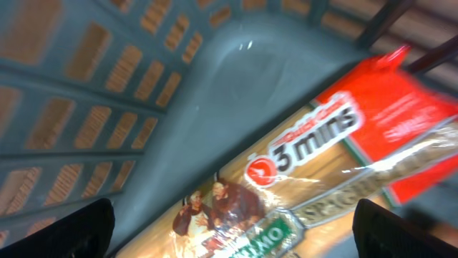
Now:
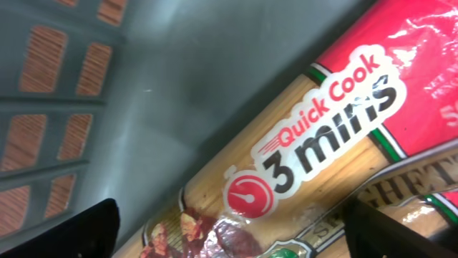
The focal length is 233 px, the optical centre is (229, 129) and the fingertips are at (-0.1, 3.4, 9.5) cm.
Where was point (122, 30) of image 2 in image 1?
[190, 67]
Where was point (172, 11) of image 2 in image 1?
[222, 60]
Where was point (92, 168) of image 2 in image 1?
[145, 159]
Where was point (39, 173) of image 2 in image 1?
[118, 155]
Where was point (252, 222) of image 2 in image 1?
[261, 189]
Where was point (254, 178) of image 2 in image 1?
[266, 160]
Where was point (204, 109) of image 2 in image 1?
[231, 125]
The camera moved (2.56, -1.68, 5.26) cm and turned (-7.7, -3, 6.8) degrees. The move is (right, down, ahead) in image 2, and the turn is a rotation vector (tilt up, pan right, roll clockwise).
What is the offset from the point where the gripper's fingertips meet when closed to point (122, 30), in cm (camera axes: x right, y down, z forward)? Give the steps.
In image 1: (190, 67)
Lens distortion: small
With the camera's turn undone = (190, 67) rotated by (7.7, 3, -6.8) degrees = (192, 37)
Shift in x = 192 - 122 = 70 px
Pixels from centre = 192 - 229 = -37 px
Depth = (focal length * move right - pixels from centre * move ahead) / shift = (233 * 2.56 - (-37) * 5.26) / 70 = (596.48 - (-194.62)) / 70 = 791.1 / 70 = 11.3 cm
Right of the camera = (x - centre x) * depth / focal length = (122 - 229) * 11.3 / 233 = -5.2 cm
Down from the camera = (y - centre y) * depth / focal length = (30 - 129) * 11.3 / 233 = -4.8 cm
From the fingertips = (right, down, depth) - fingertips = (-5.2, -4.8, 11.3) - (-0.1, 3.4, 9.5) = (-5.1, -8.2, 1.8) cm
Would the fingertips close on that exact spot? no
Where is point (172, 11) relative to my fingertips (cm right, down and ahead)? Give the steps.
In image 1: (222, 60)
Lens distortion: small
With the camera's turn undone = (222, 60) rotated by (7.7, 3, -6.8) degrees = (224, 25)
Shift in x = 224 - 172 = 52 px
Pixels from centre = 224 - 229 = -5 px
Depth = (focal length * move right - pixels from centre * move ahead) / shift = (233 * 2.56 - (-5) * 5.26) / 52 = (596.48 - (-26.3)) / 52 = 622.78 / 52 = 12.0 cm
Right of the camera = (x - centre x) * depth / focal length = (172 - 229) * 12.0 / 233 = -2.9 cm
Down from the camera = (y - centre y) * depth / focal length = (11 - 129) * 12.0 / 233 = -6.1 cm
From the fingertips = (right, down, depth) - fingertips = (-2.9, -6.1, 12.0) - (-0.1, 3.4, 9.5) = (-2.8, -9.5, 2.5) cm
Would the fingertips close on that exact spot? no
